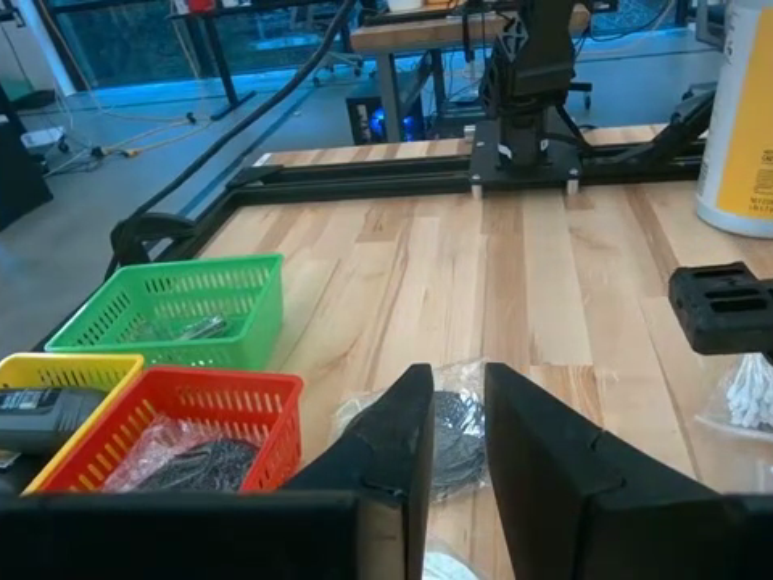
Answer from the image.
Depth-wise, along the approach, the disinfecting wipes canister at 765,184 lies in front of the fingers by 0.34 metres.
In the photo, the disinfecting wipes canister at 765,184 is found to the right of the gripper.
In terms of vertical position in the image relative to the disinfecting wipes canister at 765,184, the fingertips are further down.
